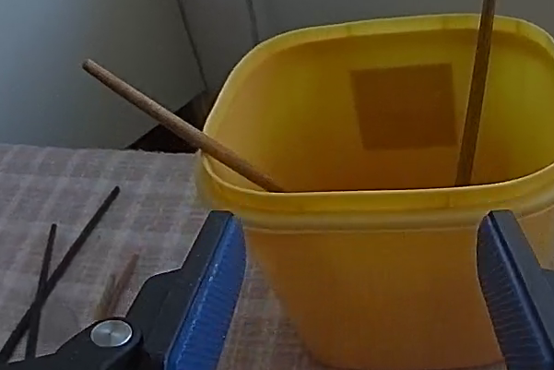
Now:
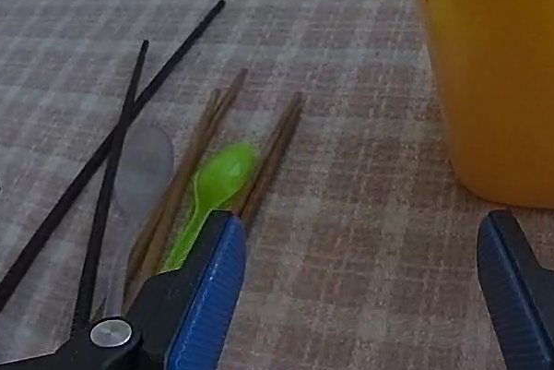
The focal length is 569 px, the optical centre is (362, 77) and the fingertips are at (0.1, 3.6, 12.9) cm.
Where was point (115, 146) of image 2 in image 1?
[34, 320]
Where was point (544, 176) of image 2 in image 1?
[377, 349]
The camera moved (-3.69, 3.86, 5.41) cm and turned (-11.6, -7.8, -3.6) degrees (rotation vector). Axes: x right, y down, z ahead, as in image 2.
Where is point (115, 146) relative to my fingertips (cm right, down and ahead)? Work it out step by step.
Match in image 1: (34, 320)
Lens distortion: too large to triangulate
Estimated depth ≈ 28.0 cm
Right of the camera ≈ -13.1 cm
Down from the camera ≈ 3.6 cm
From the fingertips = (right, down, depth) − fingertips = (-13.1, 3.6, 28.0) − (0.1, 3.6, 12.9) = (-13.2, 0.0, 15.1) cm
Would closing now pinch that exact spot? no
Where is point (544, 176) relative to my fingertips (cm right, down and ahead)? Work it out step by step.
Match in image 1: (377, 349)
Lens distortion: too large to triangulate
Estimated depth ≈ 20.1 cm
Right of the camera ≈ 6.7 cm
Down from the camera ≈ 3.7 cm
From the fingertips = (right, down, depth) − fingertips = (6.7, 3.7, 20.1) − (0.1, 3.6, 12.9) = (6.6, 0.1, 7.2) cm
Would closing now pinch that exact spot? no
